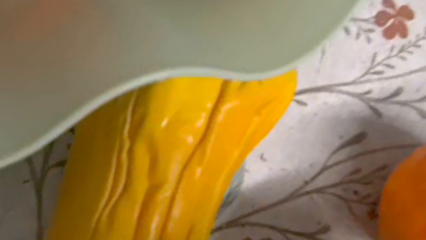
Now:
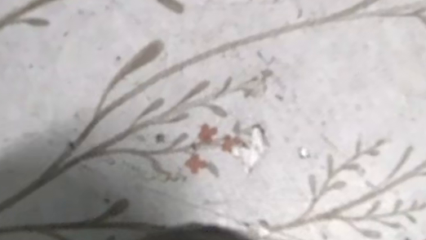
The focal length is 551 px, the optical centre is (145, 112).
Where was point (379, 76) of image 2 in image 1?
out of view
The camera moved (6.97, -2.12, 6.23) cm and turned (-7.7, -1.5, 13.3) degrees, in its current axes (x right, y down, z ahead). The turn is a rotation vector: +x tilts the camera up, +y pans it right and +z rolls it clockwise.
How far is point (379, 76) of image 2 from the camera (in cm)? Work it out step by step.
Same point in image 1: out of view, so can't triangulate
Estimated depth ≈ 12.3 cm
